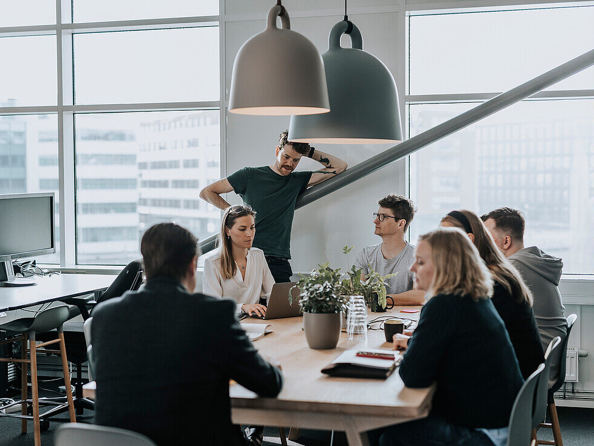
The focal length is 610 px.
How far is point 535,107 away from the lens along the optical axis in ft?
14.4

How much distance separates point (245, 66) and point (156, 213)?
3.22 meters

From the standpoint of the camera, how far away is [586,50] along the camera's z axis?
433cm

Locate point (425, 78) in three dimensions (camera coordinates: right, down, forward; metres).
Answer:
(0.97, -1.09, 4.57)

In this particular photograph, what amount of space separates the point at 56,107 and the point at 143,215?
3.85 feet

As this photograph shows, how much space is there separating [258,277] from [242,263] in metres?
0.13

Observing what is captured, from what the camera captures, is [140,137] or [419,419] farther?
[140,137]

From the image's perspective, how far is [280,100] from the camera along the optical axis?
6.73 feet

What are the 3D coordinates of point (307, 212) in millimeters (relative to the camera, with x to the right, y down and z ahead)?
(79, -79, 4650)

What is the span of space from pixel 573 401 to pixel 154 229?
3.55m

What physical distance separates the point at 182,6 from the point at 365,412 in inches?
160

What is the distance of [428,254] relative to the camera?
6.81ft

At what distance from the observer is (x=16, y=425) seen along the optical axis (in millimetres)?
3884

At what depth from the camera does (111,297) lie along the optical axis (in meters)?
3.56

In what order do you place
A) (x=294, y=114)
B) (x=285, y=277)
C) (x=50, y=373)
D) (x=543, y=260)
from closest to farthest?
1. (x=294, y=114)
2. (x=543, y=260)
3. (x=285, y=277)
4. (x=50, y=373)

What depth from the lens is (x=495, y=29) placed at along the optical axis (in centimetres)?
448

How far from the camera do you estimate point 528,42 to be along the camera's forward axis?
4.44 meters

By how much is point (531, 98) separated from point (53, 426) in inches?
156

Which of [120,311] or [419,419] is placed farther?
[419,419]

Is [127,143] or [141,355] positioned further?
[127,143]

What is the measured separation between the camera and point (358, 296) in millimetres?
2607

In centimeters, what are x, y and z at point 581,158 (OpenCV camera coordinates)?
(203, -46, 434)

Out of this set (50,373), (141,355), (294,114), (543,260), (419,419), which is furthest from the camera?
(50,373)
